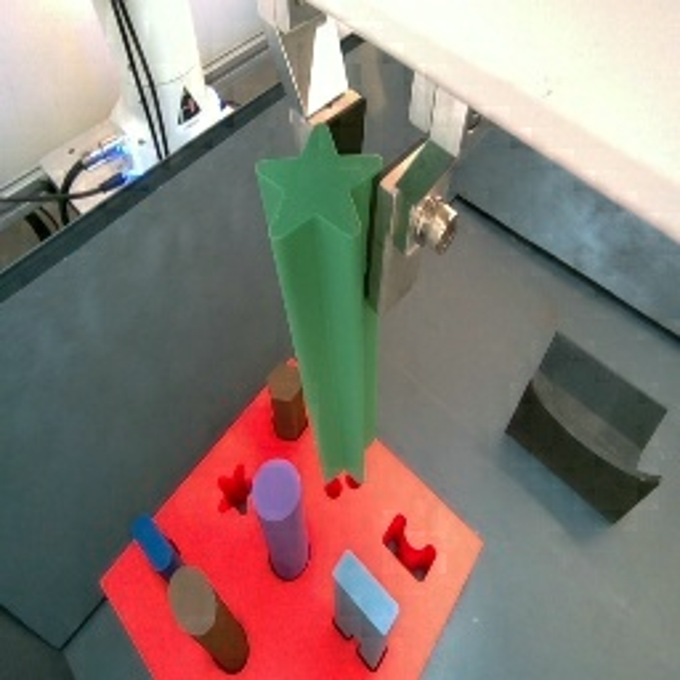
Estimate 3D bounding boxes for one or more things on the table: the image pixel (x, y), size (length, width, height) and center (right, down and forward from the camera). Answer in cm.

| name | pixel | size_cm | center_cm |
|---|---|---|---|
| dark gray curved block | [585, 423] | [11.8, 11.1, 6.4] | [25.9, 5.9, 43.4] |

